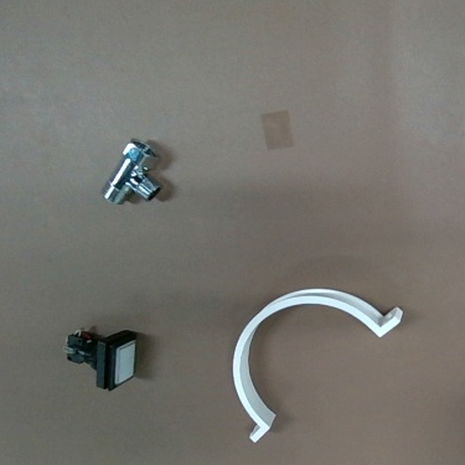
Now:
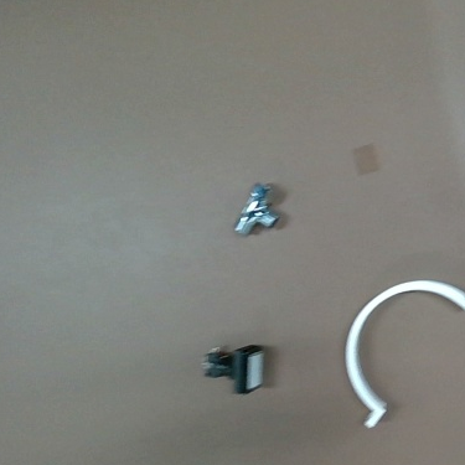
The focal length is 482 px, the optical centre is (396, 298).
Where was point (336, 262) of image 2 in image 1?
[229, 252]
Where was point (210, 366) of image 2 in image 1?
[70, 351]
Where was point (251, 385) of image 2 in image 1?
[116, 380]
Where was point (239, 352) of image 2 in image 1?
[104, 344]
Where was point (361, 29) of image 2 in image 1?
out of view
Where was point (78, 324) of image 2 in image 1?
out of view
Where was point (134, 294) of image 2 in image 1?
out of view
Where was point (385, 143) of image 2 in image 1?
[303, 112]
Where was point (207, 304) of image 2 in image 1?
[69, 278]
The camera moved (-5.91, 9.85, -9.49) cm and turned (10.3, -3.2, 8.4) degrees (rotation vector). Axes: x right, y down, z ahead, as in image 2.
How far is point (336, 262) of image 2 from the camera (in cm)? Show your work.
In image 1: (229, 252)
Lens distortion: small
With the camera's turn undone = (229, 252) rotated by (-10.3, 3.2, -8.4) degrees = (260, 361)
Disparity in y = 361 − 262 = 99 px
Pixels from centre = 361 − 298 = 63 px
Depth = (focal length × move down − pixels from centre × move ahead) / disparity = (482 × 9.85 − 63 × (-9.49)) / 99 = (4747.7 − (-597.87)) / 99 = 5345.57 / 99 = 54.0 cm
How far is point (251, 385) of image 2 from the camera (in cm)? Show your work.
In image 1: (116, 380)
Lens distortion: small
With the camera's turn undone = (116, 380) rotated by (-10.3, 3.2, -8.4) degrees = (158, 509)
Disparity in y = 509 − 385 = 124 px
Pixels from centre = 509 − 298 = 211 px
Depth = (focal length × move down − pixels from centre × move ahead) / disparity = (482 × 9.85 − 211 × (-9.49)) / 124 = (4747.7 − (-2002.39)) / 124 = 6750.09 / 124 = 54.4 cm
